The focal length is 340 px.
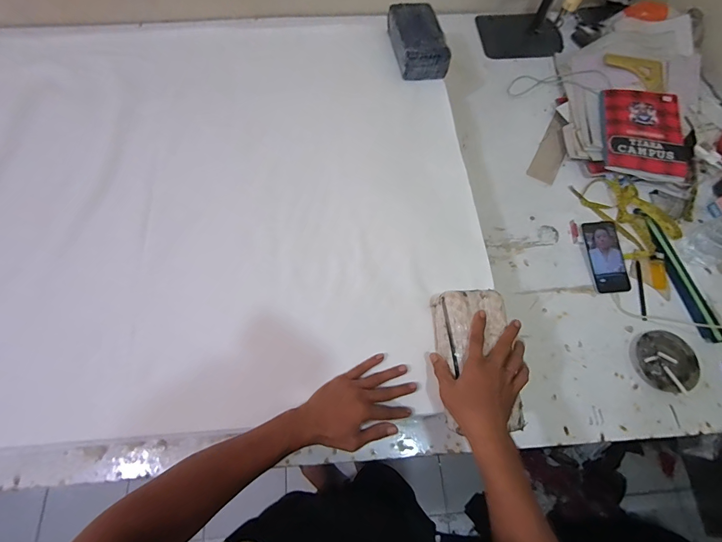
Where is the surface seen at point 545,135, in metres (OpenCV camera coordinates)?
(0.488, -0.358, 0.892)

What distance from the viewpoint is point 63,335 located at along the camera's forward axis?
1.974 ft

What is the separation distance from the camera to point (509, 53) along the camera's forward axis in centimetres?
101.4

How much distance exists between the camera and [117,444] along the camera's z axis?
2.028 ft

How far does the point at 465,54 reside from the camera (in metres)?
1.002

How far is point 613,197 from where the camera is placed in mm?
818

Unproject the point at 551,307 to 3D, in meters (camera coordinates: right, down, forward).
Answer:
(0.409, 0.078, 0.724)

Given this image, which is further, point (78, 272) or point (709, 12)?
point (709, 12)

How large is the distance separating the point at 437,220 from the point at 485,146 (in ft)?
1.199

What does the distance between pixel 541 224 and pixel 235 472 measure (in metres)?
0.780

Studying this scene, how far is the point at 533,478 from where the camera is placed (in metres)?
1.299

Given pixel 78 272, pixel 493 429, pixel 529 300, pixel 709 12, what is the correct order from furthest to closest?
pixel 709 12 > pixel 529 300 > pixel 78 272 > pixel 493 429

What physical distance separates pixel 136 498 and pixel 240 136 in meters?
0.621

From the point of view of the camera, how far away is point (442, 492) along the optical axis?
1.309 metres

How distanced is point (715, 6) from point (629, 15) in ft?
0.705

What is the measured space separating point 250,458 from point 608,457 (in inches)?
58.99

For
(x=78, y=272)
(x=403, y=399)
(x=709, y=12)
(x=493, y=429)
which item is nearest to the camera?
(x=493, y=429)

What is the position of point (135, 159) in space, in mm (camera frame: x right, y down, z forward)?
(-460, -226, 687)

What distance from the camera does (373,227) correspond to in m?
0.648

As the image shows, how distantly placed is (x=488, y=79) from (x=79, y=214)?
41.78 inches

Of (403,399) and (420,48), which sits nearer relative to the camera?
(403,399)

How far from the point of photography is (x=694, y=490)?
1.320m

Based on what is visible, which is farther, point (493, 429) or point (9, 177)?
point (9, 177)
